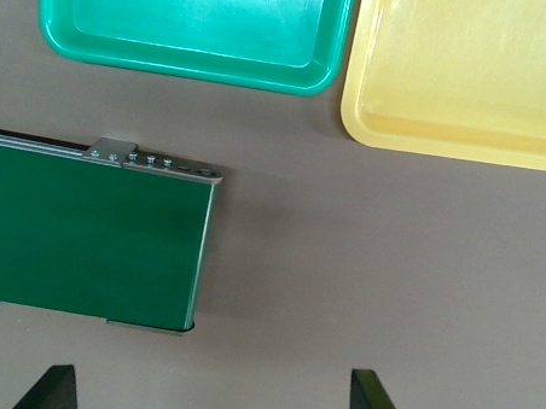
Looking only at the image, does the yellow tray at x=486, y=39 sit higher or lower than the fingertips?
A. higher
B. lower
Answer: A
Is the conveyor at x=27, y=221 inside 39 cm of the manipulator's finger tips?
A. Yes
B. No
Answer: A
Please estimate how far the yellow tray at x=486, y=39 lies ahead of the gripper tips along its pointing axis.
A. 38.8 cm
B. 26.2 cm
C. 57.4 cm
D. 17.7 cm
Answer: B
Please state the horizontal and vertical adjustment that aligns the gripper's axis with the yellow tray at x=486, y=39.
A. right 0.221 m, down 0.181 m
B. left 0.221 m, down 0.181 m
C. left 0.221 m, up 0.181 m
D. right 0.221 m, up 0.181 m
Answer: D
